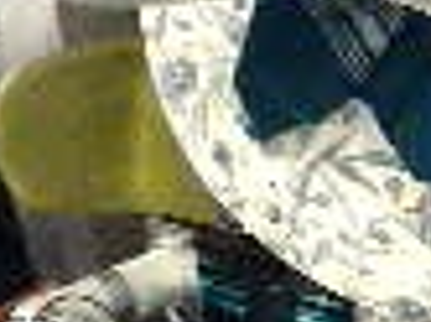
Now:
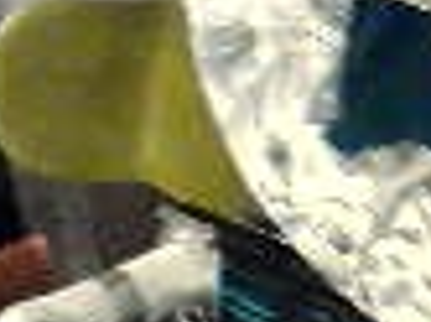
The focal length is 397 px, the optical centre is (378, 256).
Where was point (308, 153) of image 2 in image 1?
[245, 149]
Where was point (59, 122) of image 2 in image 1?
[60, 159]
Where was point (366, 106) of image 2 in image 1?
[259, 101]
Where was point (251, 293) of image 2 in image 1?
[223, 281]
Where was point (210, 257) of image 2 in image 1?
[188, 254]
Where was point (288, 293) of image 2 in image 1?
[252, 275]
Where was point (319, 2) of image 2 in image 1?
[239, 35]
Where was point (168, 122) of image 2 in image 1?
[156, 153]
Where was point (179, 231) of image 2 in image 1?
[165, 238]
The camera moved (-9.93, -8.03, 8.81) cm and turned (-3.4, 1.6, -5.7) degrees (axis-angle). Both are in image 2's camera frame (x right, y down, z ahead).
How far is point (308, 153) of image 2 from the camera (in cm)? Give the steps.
Same point in image 1: (245, 149)
Lens distortion: too large to triangulate
Estimated depth ~ 38.7 cm
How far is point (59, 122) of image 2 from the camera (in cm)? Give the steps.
Same point in image 1: (60, 159)
Lens distortion: too large to triangulate
Estimated depth ~ 71.4 cm
